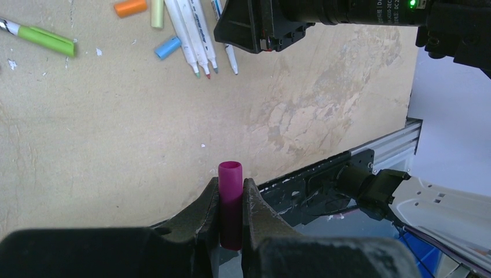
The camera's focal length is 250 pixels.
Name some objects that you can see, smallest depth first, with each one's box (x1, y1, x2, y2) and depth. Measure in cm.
green marker: [0, 18, 75, 57]; 22.6 cm
white marker: [165, 0, 200, 78]; 27.7 cm
white marker: [177, 0, 211, 79]; 27.9 cm
blue marker cap: [155, 36, 181, 60]; 28.2 cm

